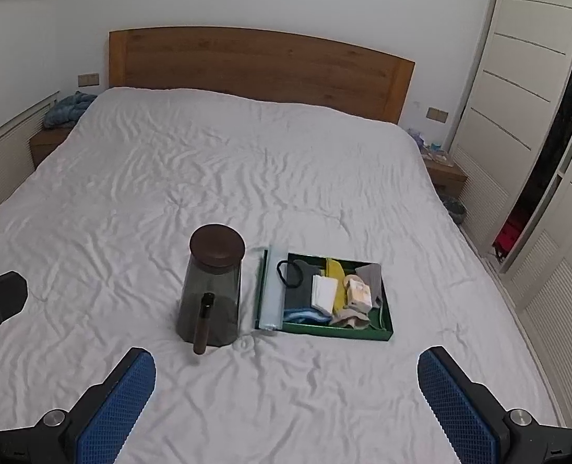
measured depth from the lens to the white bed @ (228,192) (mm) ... 881
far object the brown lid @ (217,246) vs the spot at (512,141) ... spot at (512,141)
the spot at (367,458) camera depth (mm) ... 402
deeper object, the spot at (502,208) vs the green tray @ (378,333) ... spot at (502,208)
